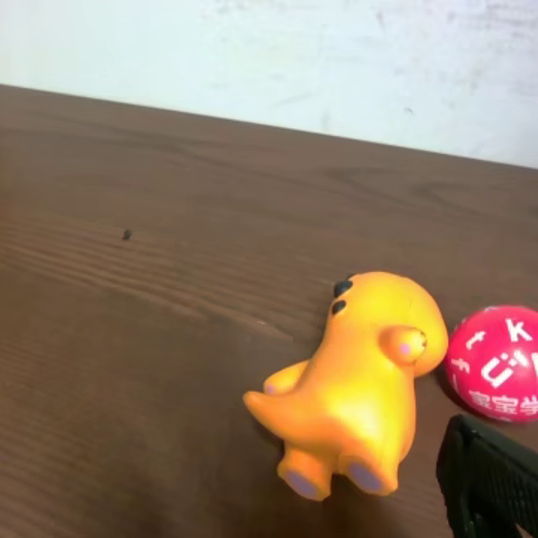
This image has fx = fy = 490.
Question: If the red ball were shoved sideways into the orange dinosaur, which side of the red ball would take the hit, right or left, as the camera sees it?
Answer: Left.

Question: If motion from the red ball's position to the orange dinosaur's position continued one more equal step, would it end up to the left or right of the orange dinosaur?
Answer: Left.

